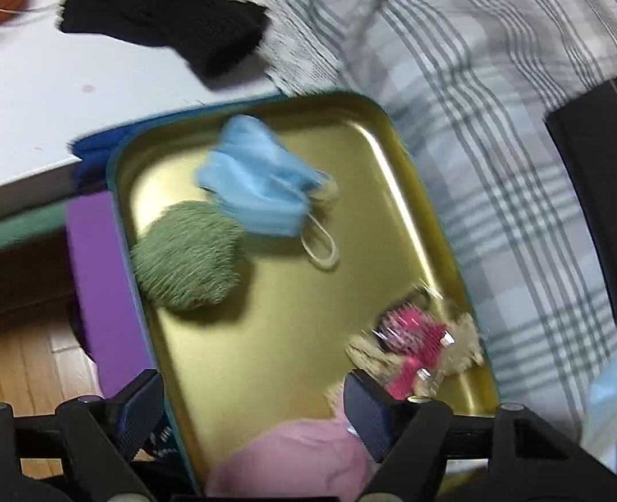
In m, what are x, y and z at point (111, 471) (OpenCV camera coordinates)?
(-0.035, 0.039, 0.063)

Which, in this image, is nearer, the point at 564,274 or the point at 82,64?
the point at 564,274

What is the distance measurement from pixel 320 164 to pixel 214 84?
0.12 m

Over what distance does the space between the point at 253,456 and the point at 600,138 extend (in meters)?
0.30

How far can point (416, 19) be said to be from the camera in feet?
0.99

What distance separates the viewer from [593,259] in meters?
0.25

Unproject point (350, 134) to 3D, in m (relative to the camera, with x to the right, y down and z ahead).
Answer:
(0.033, -0.089, 0.319)

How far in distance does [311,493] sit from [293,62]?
32.6 centimetres

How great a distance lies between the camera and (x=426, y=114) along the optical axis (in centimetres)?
28.8

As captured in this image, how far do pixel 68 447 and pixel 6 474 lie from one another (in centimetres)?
1.7

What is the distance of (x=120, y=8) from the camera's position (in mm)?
328

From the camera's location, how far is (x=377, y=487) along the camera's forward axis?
6.5cm

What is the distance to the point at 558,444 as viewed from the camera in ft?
0.25

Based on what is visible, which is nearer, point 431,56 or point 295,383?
point 295,383

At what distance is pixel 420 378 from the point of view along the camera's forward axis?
245 millimetres

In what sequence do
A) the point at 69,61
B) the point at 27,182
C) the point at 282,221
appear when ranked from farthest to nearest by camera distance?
1. the point at 69,61
2. the point at 27,182
3. the point at 282,221

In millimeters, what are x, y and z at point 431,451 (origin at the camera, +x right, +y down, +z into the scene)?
(26, 39, 77)

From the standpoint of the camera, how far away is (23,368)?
0.46 metres

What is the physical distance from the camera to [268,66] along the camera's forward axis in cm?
34.7

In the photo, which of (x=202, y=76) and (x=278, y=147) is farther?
(x=202, y=76)

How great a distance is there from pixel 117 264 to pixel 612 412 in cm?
34.4

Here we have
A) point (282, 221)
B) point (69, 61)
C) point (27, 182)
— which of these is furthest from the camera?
point (69, 61)

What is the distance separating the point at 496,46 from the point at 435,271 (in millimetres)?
191
